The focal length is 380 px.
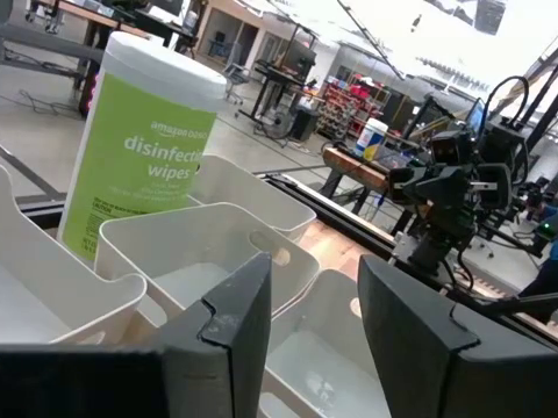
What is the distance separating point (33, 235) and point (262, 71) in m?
4.98

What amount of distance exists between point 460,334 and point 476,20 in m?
5.32

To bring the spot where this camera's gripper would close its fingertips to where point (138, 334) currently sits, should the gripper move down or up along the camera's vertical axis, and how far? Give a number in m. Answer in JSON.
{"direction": "down", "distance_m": 0.071}

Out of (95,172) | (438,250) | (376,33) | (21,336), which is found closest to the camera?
(21,336)

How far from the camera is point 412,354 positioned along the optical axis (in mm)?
73

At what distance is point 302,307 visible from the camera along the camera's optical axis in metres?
0.38

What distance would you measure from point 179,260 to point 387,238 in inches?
21.33

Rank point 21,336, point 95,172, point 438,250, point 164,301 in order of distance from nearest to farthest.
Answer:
1. point 164,301
2. point 21,336
3. point 95,172
4. point 438,250

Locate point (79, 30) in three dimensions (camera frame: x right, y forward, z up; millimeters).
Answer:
(-1890, 3576, 1692)

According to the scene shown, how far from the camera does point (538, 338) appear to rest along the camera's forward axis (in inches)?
26.46

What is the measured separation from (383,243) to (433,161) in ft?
0.81

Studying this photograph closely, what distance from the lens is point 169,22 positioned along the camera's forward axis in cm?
354.0

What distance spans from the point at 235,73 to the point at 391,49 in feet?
6.67

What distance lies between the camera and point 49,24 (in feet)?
10.74

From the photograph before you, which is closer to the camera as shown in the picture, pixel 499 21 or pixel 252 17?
pixel 499 21

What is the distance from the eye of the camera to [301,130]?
5025 millimetres

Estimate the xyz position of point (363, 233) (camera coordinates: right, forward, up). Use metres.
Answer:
(0.177, 0.787, -0.052)

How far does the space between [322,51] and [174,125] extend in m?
5.10

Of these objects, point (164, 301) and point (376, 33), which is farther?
point (376, 33)

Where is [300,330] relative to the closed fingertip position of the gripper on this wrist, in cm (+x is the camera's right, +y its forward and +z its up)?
(1.2, 30.0, -11.3)

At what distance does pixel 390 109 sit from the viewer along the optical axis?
4698 mm

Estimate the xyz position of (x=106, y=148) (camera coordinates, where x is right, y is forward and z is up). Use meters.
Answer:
(-0.144, 0.315, 0.051)

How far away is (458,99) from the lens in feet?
14.92

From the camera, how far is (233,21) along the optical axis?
4.95 metres

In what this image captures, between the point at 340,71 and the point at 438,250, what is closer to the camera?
the point at 438,250

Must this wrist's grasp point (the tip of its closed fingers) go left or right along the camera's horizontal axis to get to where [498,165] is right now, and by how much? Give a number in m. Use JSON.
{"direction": "right", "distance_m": 0.291}

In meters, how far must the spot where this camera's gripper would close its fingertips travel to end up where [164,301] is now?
0.17
